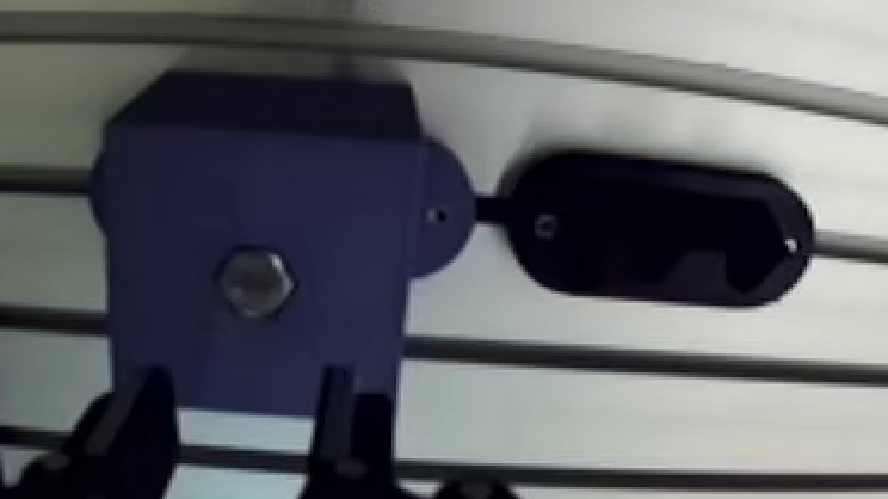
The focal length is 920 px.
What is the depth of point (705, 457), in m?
0.330
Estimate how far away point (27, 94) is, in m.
0.264
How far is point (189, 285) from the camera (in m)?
0.217
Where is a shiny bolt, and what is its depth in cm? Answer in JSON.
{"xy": [256, 278], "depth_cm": 21.5}
